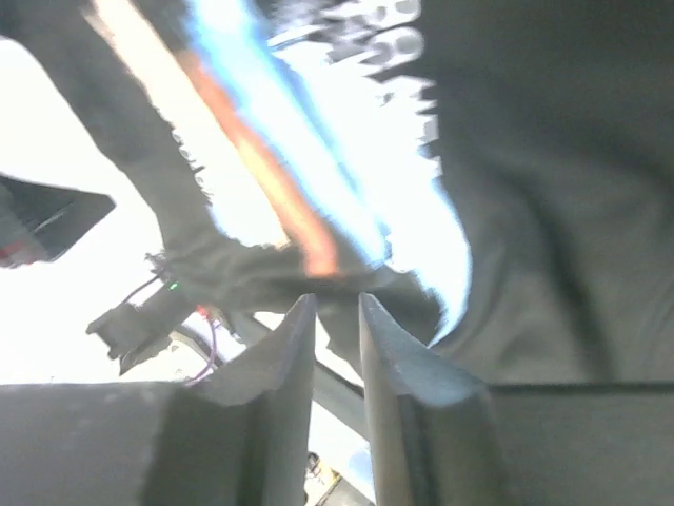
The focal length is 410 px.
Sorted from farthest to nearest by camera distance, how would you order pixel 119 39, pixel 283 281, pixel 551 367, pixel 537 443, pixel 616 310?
pixel 283 281
pixel 119 39
pixel 551 367
pixel 616 310
pixel 537 443

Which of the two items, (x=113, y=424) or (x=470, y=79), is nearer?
(x=113, y=424)

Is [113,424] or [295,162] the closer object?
[113,424]

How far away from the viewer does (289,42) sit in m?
0.17

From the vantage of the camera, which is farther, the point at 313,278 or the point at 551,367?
the point at 313,278

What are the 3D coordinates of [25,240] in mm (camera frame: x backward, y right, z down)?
(-276, -212, -12)

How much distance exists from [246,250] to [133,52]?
170 mm

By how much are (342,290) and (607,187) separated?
18.9 cm

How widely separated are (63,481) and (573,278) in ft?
0.55

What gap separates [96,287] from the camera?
2.795 feet

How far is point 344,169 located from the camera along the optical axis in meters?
0.20

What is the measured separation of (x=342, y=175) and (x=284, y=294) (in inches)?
7.17

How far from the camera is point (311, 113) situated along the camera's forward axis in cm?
19.2

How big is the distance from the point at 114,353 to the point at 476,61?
545 millimetres

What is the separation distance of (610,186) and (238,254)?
316 millimetres

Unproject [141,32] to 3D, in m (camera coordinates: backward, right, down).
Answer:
(-0.247, -0.119, -0.137)

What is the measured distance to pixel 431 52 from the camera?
0.445 ft

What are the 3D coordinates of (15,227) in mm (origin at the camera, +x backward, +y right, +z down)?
(-271, -215, -21)

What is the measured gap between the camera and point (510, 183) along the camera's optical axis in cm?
14.9

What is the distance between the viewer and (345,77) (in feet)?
0.54

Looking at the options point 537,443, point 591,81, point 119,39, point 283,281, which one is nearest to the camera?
point 537,443

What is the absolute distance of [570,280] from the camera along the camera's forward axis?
15.7cm

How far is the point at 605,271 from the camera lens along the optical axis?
14.5 centimetres
